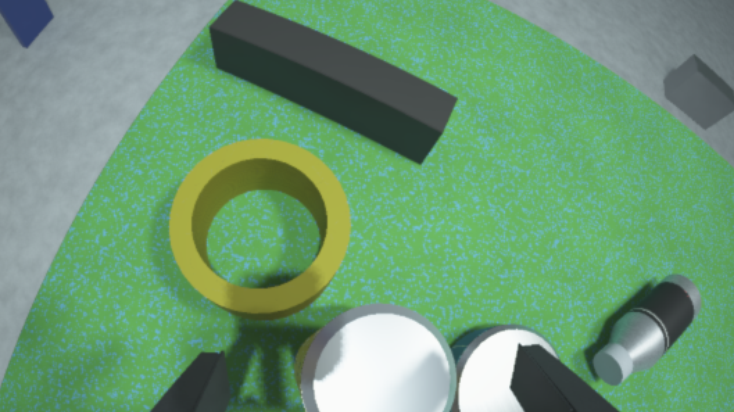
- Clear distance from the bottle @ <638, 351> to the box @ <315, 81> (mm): 193 mm
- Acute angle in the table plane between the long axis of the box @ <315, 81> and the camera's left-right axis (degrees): 25°
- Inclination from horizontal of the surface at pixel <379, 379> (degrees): 0°
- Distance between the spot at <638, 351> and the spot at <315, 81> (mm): 300 mm
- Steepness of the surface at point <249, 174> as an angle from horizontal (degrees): 90°
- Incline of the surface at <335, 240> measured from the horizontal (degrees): 0°
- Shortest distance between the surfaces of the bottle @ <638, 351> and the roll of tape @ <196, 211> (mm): 201 mm
